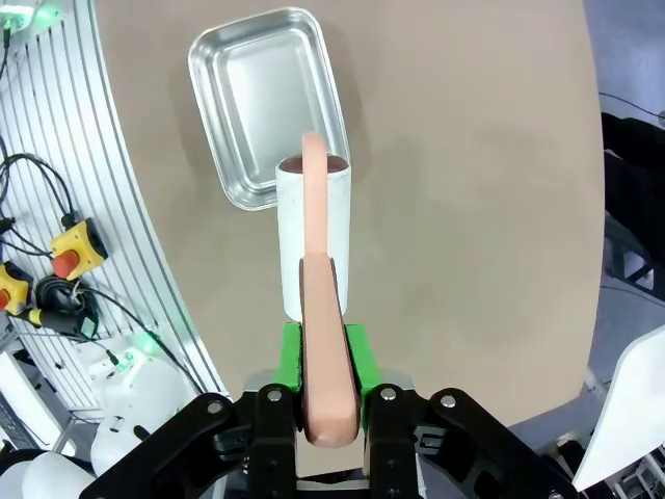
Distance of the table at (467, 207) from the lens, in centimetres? 43.6
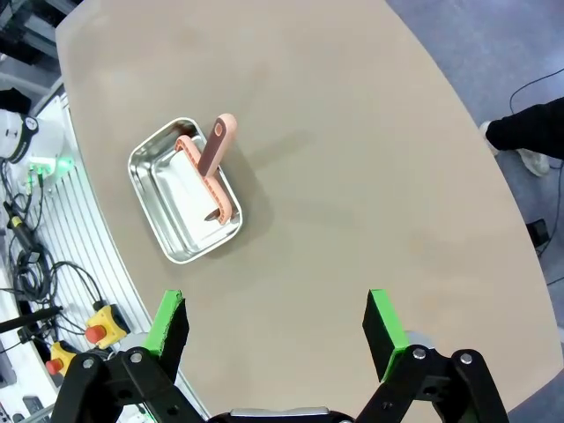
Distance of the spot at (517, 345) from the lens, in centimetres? 38.6
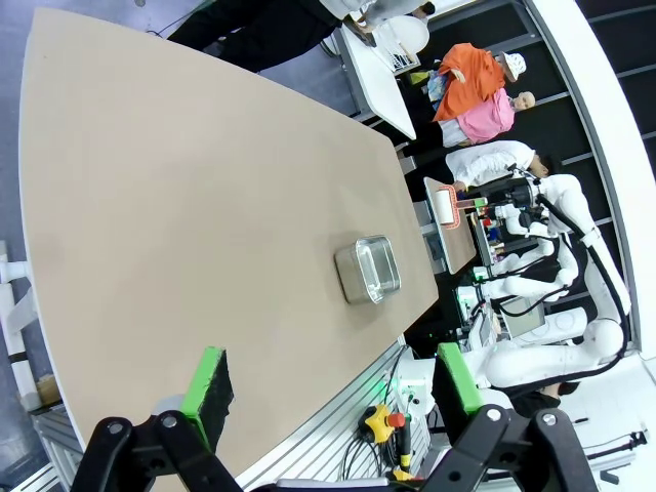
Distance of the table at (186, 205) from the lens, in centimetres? 43.4
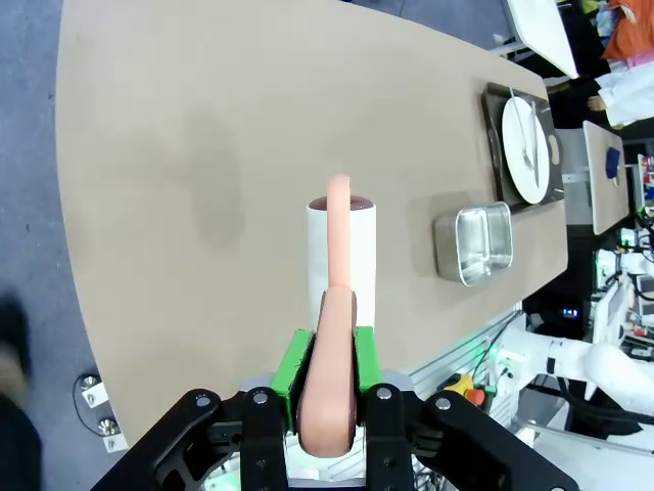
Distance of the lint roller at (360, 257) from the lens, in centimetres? 20.5
